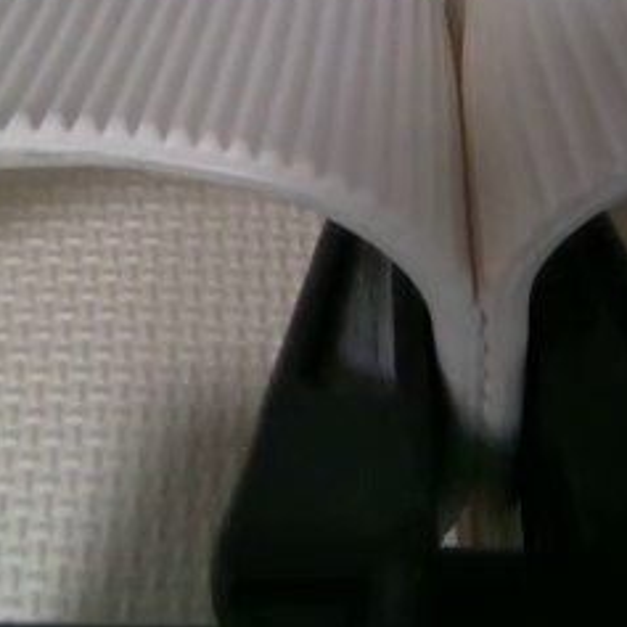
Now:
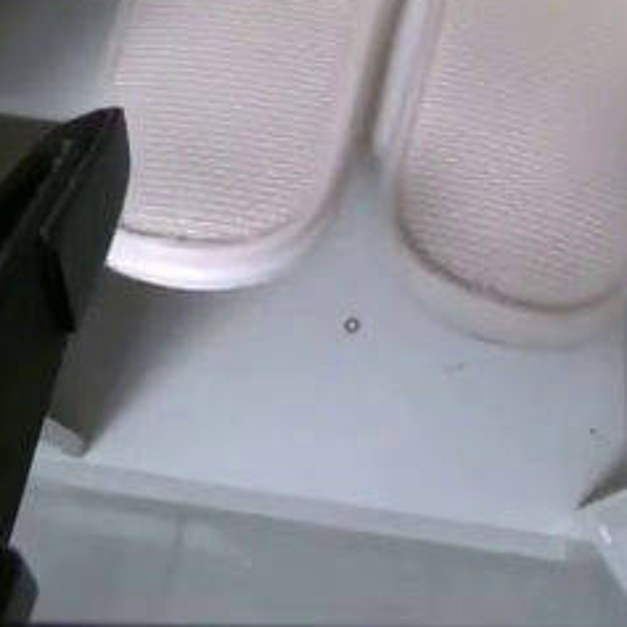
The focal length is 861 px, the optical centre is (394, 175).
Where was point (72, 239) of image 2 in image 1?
on the gripper
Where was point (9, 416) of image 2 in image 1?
on the gripper
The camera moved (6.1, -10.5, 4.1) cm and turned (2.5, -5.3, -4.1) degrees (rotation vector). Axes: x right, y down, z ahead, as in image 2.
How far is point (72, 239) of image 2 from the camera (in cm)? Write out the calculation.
Match in image 1: it moves with the camera, so can't triangulate
Depth by eye ≈ 10.4 cm
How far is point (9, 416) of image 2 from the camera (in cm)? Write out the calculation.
Match in image 1: it moves with the camera, so can't triangulate
Depth by eye ≈ 9.1 cm
